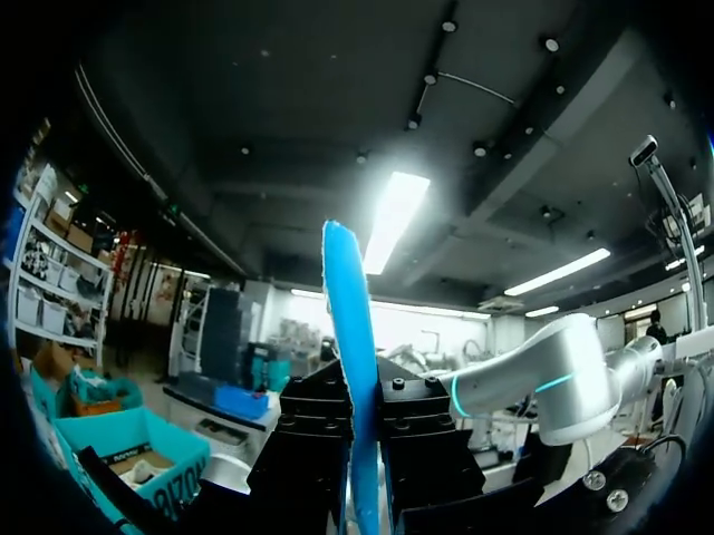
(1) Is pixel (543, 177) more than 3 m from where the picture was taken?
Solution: nope
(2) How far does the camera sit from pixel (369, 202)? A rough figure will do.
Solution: The distance from the camera to pixel (369, 202) is 2.8 m.
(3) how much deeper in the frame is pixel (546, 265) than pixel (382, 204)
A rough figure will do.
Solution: The front-to-back separation from pixel (382, 204) back to pixel (546, 265) is 0.8 m.
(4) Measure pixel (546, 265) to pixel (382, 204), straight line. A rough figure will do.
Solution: The estimated distance from pixel (382, 204) to pixel (546, 265) is 2.9 m.
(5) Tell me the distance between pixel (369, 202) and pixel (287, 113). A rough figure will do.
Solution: The vector from pixel (369, 202) to pixel (287, 113) has a length of 1.5 m.
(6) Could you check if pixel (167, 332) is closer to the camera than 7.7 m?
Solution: yep
